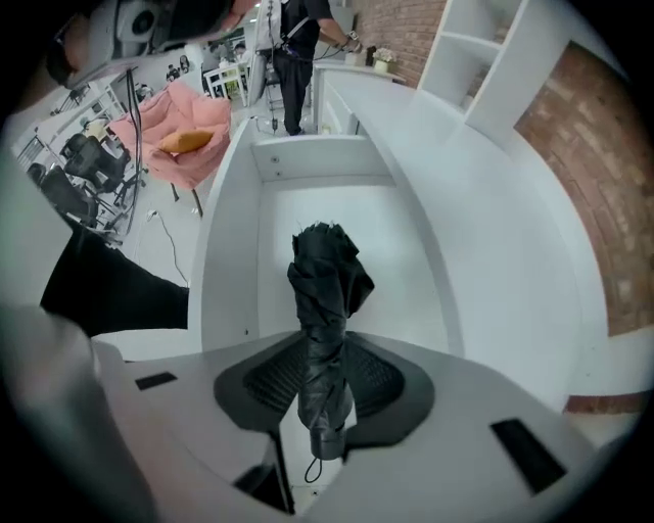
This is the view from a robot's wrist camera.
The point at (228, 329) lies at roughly twelve centimetres from the camera.
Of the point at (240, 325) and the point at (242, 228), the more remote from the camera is the point at (242, 228).
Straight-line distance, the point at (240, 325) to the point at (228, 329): two centimetres.
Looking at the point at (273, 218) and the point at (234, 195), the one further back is the point at (273, 218).
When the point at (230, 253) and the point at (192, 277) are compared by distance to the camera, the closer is the point at (192, 277).
